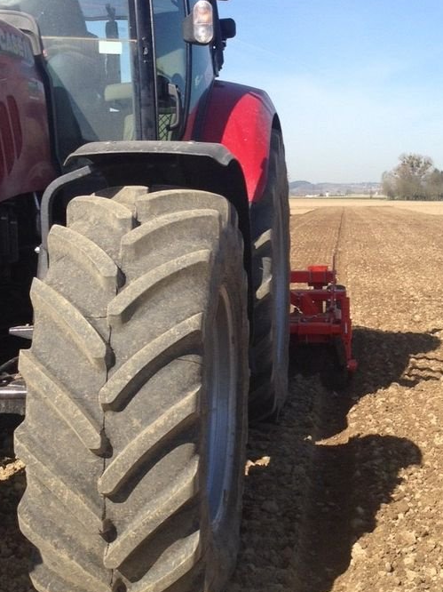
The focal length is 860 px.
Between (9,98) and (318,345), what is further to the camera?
(318,345)

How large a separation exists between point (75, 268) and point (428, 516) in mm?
1835

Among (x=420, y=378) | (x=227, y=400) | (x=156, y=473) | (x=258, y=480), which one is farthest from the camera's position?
(x=420, y=378)

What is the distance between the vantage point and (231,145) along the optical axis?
154 inches

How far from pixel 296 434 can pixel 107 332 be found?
2437 mm

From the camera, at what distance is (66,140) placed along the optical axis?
3266 millimetres

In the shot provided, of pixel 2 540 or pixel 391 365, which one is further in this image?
pixel 391 365

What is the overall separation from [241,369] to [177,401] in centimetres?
76

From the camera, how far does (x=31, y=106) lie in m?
3.04

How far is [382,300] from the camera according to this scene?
9366 mm

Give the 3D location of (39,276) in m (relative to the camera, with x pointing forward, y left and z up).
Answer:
(2.65, 0.55, 0.06)

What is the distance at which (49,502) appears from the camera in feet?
7.13

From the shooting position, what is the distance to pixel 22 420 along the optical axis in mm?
2511

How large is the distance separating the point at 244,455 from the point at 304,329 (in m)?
2.64

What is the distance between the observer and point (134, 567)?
7.05 ft

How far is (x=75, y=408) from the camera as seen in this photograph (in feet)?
6.95

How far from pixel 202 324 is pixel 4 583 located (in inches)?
46.3

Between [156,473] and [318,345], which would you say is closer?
[156,473]

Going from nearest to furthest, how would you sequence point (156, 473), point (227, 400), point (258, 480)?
point (156, 473)
point (227, 400)
point (258, 480)

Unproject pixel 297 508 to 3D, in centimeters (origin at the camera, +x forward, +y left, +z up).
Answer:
(345, -31, -86)

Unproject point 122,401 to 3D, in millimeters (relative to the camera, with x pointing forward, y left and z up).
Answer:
(2115, 242, -258)

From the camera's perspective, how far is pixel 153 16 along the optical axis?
3358 mm

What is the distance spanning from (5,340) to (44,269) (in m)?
0.78
